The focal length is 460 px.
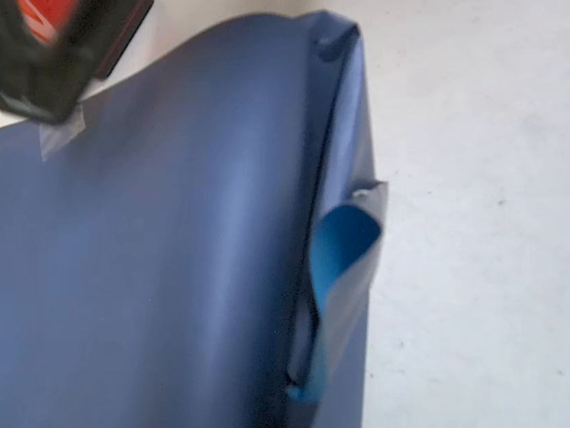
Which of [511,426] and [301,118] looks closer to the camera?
[301,118]

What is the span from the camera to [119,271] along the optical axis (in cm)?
9.3

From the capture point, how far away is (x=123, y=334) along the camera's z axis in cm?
8.6

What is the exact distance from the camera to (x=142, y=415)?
7.6 centimetres

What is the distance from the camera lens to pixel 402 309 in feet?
0.480

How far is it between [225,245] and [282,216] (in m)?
0.011

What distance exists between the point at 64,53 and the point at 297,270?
5.7 cm

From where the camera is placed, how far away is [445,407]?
13.2cm

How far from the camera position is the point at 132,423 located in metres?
0.076

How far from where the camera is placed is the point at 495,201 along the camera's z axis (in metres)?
0.148

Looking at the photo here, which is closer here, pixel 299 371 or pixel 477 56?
pixel 299 371

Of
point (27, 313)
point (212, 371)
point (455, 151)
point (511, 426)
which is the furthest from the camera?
point (455, 151)

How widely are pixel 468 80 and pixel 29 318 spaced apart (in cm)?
14.9

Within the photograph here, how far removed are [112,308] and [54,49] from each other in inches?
1.95

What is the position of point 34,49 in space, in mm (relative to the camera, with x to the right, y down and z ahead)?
(-46, -28, 75)

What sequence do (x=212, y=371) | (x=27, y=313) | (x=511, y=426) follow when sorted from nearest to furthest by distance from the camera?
1. (x=212, y=371)
2. (x=27, y=313)
3. (x=511, y=426)

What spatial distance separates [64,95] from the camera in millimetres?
82

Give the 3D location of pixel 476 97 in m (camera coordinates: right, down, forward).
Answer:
(0.056, -0.033, 0.162)

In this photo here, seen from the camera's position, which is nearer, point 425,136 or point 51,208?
point 51,208

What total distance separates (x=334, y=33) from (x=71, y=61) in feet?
0.165

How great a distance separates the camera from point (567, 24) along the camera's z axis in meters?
0.159

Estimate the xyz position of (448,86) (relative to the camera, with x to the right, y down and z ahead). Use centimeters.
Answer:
(5.0, -3.8, 16.8)

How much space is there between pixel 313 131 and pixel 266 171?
0.040ft
